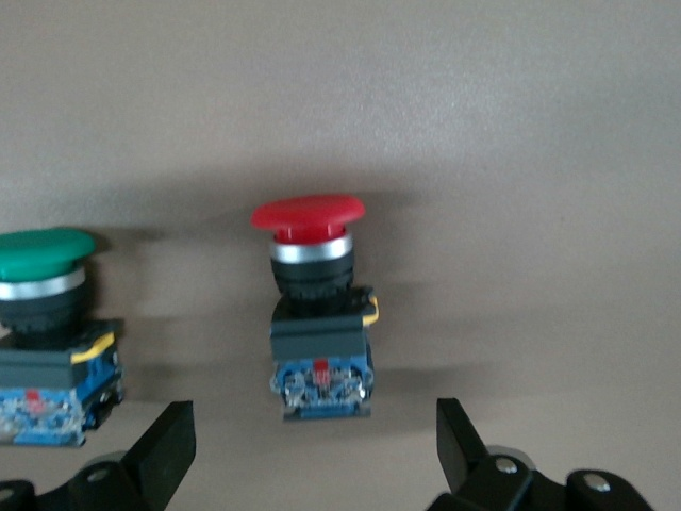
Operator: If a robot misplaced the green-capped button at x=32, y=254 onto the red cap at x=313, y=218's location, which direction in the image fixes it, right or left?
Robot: left
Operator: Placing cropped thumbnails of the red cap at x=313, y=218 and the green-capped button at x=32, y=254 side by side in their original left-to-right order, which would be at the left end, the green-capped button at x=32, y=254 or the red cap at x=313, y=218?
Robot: the green-capped button
